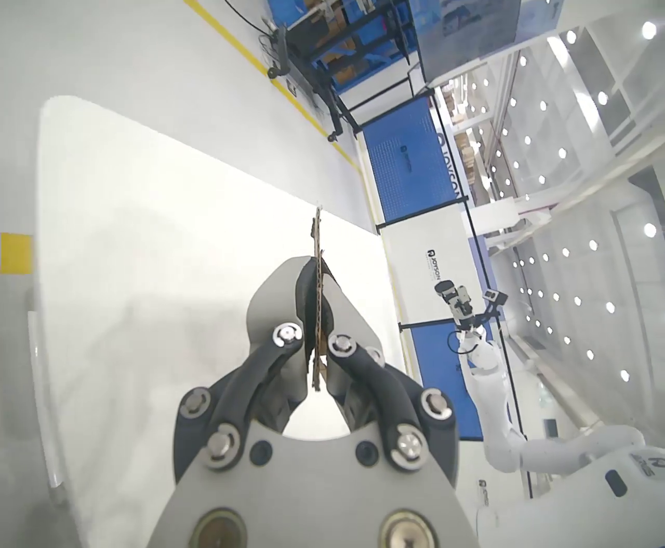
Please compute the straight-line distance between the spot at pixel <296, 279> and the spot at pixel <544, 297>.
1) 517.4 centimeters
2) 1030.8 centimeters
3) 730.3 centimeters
3
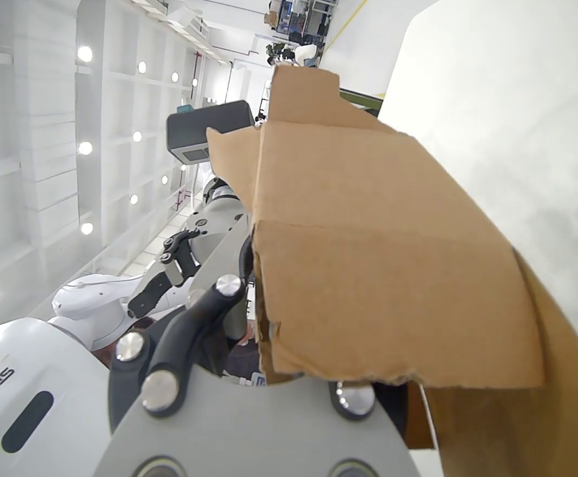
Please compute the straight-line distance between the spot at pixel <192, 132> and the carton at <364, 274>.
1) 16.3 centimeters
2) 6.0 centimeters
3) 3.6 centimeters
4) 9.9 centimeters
1
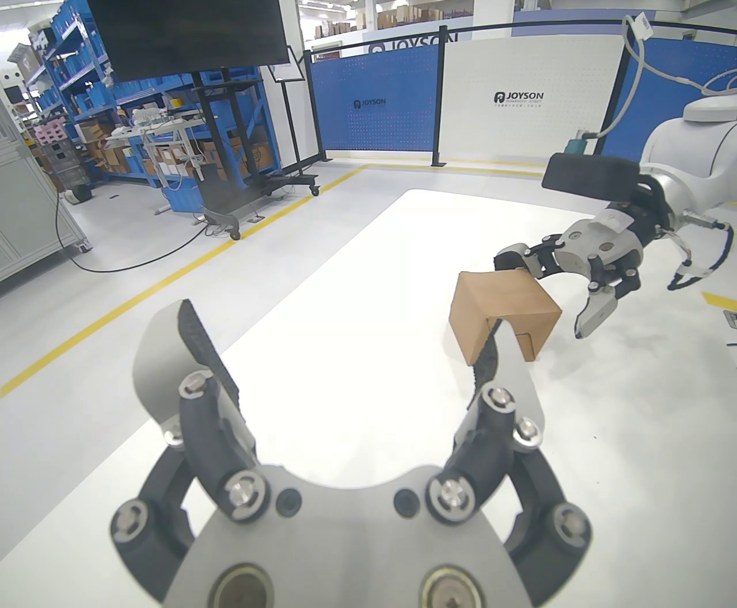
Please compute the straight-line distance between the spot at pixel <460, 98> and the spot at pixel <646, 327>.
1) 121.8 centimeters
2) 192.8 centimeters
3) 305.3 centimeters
3
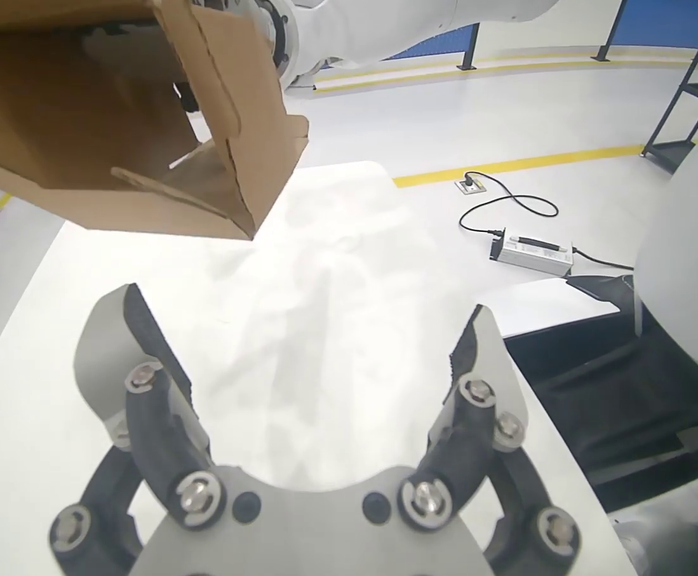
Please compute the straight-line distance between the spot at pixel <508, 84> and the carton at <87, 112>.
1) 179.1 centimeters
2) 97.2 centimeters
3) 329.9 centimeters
3
